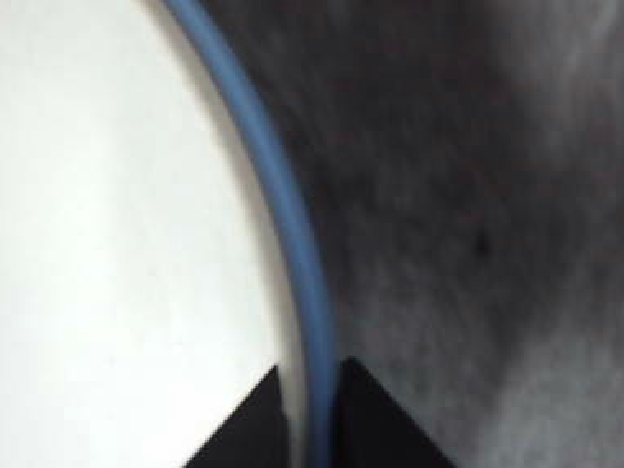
### Checking: how far is the spot at pixel column 204, row 449 from my camera right now, in cm? Leave out the unit.
9.3

### Let me know the depth of the spot at pixel column 161, row 417. Give it in cm. Leave out the unit.
16.6

### what depth is the spot at pixel column 588, row 381 at
Give it in cm. Leave out the unit.
13.2

### What's the distance between the spot at pixel column 432, row 117 and the spot at pixel column 122, row 314, in cm? Leave out the unit.
8.2

### Between the spot at pixel column 432, row 117 and the spot at pixel column 122, row 314, what's closest to the camera?
spot at pixel column 432, row 117

